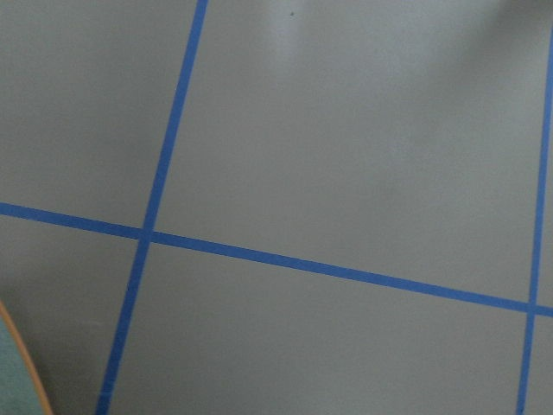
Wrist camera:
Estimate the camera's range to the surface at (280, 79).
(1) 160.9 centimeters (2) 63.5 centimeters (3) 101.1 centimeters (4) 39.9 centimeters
(4)
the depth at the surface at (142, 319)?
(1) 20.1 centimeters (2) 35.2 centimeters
(2)
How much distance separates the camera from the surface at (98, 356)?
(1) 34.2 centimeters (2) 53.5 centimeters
(1)
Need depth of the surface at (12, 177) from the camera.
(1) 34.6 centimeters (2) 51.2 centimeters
(1)
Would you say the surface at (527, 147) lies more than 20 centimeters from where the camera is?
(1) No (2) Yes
(2)
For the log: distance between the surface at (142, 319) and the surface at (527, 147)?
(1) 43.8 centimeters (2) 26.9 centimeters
(1)
